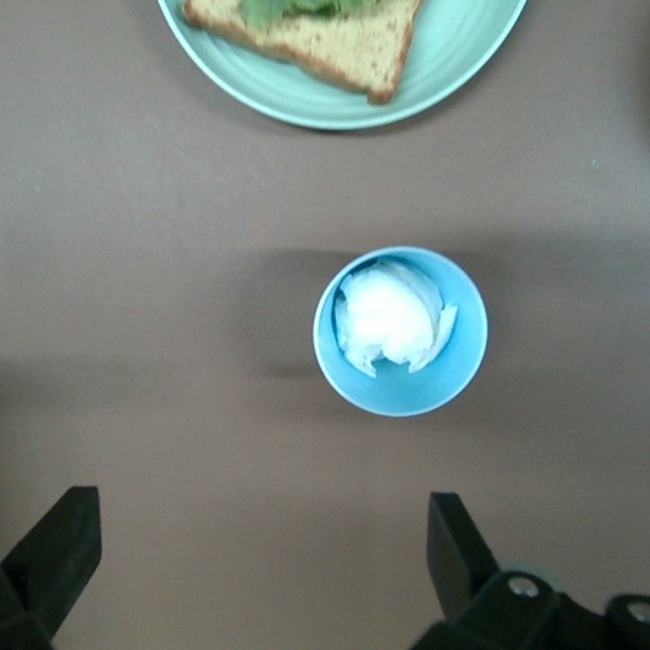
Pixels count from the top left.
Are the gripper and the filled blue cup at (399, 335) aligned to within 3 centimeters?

no

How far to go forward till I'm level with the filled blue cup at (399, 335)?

about 12.6 centimeters

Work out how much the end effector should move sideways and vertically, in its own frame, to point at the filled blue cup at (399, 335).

right 6.1 centimeters and up 3.9 centimeters

